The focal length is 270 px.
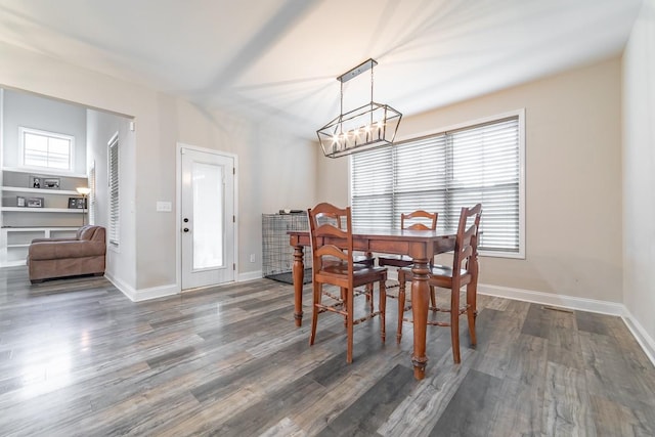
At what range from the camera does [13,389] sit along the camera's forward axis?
60.4 inches

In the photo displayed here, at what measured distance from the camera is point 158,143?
3.44 m

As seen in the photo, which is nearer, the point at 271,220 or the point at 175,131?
the point at 175,131

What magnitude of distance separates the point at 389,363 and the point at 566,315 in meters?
2.11

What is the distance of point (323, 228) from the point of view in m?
2.05

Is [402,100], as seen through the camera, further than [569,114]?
Yes

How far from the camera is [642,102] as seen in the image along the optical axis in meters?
2.09

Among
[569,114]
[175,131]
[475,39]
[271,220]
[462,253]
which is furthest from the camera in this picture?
[271,220]

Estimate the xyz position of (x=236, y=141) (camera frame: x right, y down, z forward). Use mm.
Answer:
(-1400, -1186, 4211)

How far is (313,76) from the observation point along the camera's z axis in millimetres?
3025

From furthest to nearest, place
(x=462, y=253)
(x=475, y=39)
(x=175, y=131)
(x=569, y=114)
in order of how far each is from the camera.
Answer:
1. (x=175, y=131)
2. (x=569, y=114)
3. (x=475, y=39)
4. (x=462, y=253)

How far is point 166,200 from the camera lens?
3516mm

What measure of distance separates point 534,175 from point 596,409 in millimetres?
2483

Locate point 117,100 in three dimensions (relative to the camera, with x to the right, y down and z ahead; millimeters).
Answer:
(-2386, -1336, 3092)

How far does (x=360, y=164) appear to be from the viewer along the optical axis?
4.89 meters

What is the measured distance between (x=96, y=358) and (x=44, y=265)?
3.57 meters

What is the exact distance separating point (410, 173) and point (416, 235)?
8.55 ft

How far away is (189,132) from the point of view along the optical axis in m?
3.72

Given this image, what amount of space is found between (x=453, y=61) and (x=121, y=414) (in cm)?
369

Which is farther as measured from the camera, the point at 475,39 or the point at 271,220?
the point at 271,220

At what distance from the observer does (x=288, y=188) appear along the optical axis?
493cm

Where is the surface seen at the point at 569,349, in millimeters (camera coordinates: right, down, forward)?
(1752, 948, 1973)

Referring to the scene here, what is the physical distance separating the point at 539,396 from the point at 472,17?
261cm
